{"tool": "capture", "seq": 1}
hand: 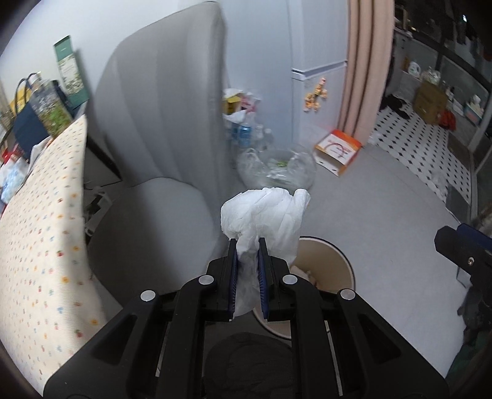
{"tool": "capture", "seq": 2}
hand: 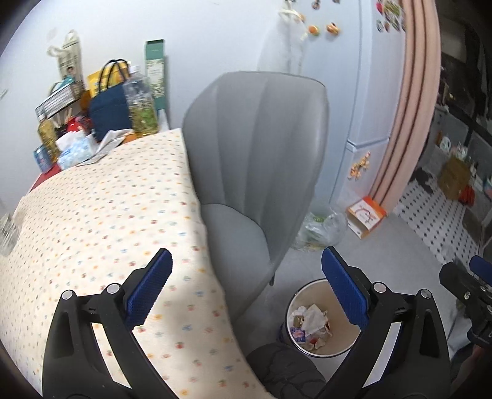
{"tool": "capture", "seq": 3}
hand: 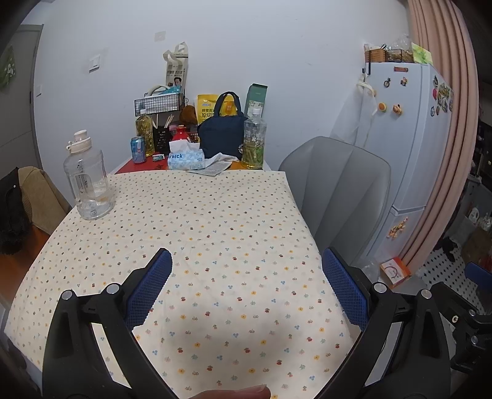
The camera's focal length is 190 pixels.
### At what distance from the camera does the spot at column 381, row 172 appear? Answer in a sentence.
Its depth is about 51.3 cm.

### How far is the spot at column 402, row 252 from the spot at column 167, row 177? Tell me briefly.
Close to 169.9 cm.

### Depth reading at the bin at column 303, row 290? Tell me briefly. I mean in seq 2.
Somewhere near 47.4 cm.

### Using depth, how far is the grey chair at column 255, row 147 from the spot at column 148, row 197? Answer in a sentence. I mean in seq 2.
That's roughly 33.7 cm.

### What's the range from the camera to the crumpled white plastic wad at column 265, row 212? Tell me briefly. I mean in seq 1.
Roughly 14.1 cm.

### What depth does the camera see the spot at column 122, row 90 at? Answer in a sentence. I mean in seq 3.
That's 82.6 cm.

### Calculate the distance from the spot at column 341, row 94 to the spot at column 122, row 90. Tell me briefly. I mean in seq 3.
About 138.9 cm apart.

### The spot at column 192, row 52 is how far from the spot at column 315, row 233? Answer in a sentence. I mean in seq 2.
They're about 111.9 cm apart.

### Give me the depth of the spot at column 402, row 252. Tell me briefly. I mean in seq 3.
About 109.7 cm.

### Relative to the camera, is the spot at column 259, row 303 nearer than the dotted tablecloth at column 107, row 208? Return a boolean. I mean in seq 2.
False

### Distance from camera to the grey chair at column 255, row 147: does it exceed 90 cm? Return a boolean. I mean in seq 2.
False

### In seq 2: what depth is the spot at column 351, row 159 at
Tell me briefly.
80.7 cm or so.

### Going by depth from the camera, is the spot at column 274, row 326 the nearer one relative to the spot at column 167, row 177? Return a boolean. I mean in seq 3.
True

